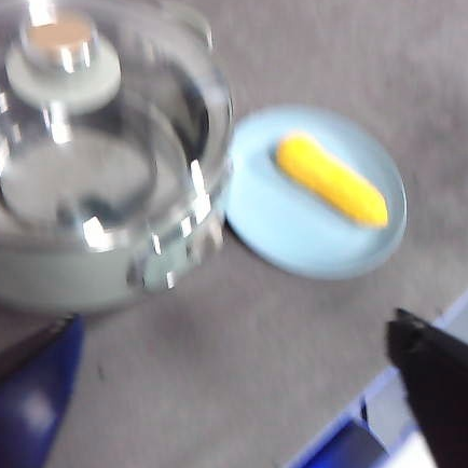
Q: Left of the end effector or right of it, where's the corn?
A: Right.
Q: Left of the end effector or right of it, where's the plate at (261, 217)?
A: Right.
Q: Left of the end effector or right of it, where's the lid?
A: Left.
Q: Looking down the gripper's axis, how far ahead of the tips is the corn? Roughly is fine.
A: 35 centimeters.
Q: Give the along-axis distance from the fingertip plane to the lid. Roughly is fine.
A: 33 centimeters.
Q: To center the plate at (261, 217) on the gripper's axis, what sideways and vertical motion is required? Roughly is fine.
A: 2 centimeters to the right / 9 centimeters down.
